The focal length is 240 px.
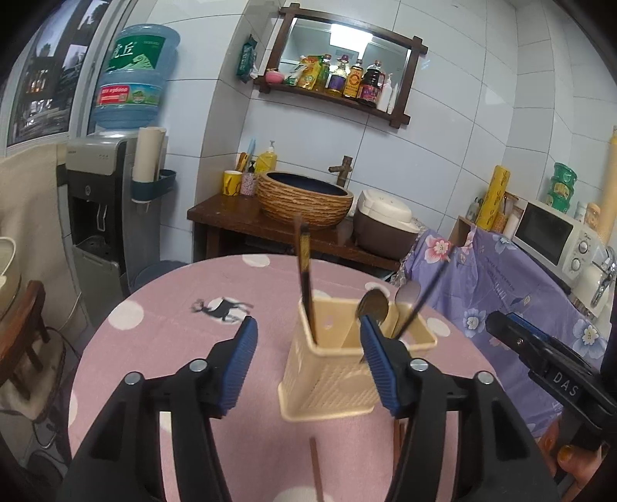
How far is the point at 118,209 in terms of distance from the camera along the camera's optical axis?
0.551 meters

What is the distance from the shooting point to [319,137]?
1045mm

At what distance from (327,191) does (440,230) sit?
735mm

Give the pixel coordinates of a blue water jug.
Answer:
[134, 77]

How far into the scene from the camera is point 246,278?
493 mm

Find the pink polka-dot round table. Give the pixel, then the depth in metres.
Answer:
(173, 348), 0.288 metres

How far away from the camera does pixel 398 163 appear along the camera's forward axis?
1.082 metres

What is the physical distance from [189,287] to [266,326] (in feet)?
0.564

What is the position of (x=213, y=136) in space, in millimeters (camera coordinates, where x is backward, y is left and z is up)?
(-761, 364, 467)

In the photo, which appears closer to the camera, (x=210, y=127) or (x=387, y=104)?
(x=210, y=127)

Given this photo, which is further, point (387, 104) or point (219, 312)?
point (387, 104)

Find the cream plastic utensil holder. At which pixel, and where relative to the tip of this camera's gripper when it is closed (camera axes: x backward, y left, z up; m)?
[339,371], offset (-0.063, -0.028, -0.065)

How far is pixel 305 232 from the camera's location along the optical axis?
20.0cm

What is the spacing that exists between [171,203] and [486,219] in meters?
1.470

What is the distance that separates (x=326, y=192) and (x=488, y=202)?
2.790 feet

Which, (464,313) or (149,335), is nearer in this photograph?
(149,335)

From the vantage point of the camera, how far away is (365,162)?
1091mm

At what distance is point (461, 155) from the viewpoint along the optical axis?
102.1 centimetres

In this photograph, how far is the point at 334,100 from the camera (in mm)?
916

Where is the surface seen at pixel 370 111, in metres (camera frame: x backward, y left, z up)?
(-0.914, -0.285, 0.681)
